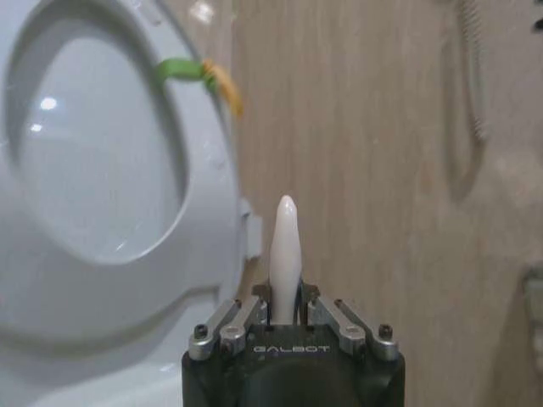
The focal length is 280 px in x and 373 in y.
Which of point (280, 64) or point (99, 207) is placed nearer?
point (99, 207)

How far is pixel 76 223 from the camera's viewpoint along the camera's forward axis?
1.085 ft

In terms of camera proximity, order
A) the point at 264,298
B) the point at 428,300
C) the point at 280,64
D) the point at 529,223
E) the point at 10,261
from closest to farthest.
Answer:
the point at 264,298 → the point at 10,261 → the point at 529,223 → the point at 428,300 → the point at 280,64

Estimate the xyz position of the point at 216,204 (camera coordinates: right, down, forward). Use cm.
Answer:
(-8.9, 0.1, 42.2)

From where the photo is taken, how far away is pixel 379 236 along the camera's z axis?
1.903 feet

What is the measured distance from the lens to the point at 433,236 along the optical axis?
1.680 ft

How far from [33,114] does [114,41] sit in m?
0.16

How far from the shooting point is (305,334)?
5.11 inches

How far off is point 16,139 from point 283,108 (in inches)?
23.67

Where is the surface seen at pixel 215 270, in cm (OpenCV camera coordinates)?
(-9.1, 7.9, 42.6)

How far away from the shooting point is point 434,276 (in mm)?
505

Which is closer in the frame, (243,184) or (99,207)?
(99,207)

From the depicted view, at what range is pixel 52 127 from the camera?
331mm

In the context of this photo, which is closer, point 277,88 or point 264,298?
point 264,298

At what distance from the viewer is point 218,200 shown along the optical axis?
42.6 cm

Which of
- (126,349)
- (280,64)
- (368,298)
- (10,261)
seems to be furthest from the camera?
(280,64)

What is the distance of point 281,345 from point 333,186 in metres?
0.56

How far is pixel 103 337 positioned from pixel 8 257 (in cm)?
12.0

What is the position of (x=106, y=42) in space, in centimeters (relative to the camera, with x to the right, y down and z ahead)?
(-25.9, -18.6, 41.7)

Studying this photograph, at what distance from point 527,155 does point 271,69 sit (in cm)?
63.6

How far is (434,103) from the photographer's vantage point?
1.730 feet

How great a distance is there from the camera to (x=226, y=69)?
35.98 inches

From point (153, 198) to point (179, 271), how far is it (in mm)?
100
